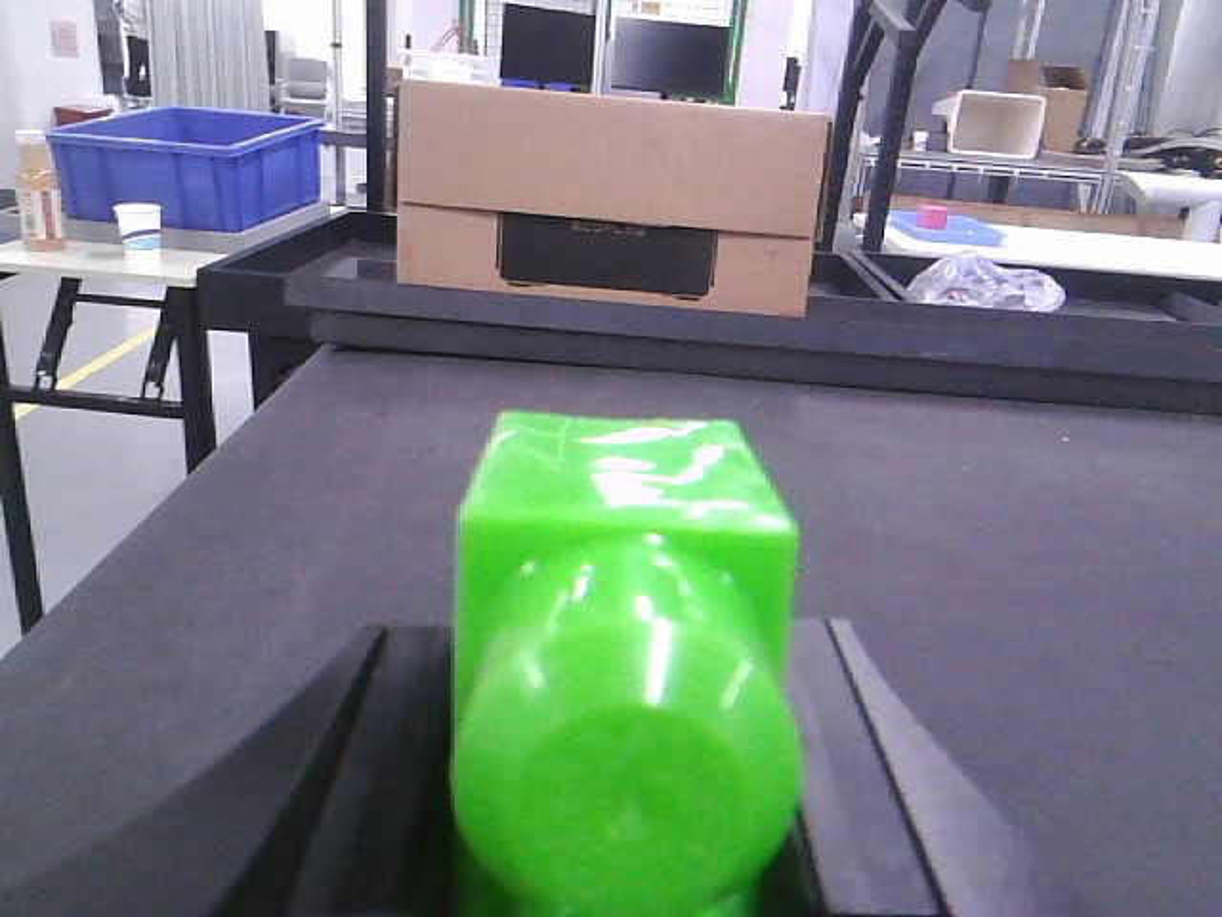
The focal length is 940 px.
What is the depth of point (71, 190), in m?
1.507
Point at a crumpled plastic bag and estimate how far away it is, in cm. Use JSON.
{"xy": [984, 285], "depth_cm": 165.8}
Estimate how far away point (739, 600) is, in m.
0.086
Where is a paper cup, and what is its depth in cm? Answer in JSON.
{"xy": [134, 224], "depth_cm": 142.6}
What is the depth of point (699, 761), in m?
0.074
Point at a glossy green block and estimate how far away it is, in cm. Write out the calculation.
Location: (621, 554)
Opposite edges: (453, 664), (785, 664)
Size in pixels = 785 - 453 = 332 px
Actual size ≈ 3.1 cm
Distance from the camera = focal length * actual size / size in pixels = 940 * 3.1 / 332 = 8.8 cm
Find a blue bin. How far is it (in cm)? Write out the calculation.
Location: (182, 161)
Opposite edges: (53, 165), (320, 173)
Size in pixels = sqrt((320 - 53)^2 + (173 - 165)^2) = 267 px
Actual size ≈ 44.8 cm
Distance from the camera = focal length * actual size / size in pixels = 940 * 44.8 / 267 = 157.7 cm
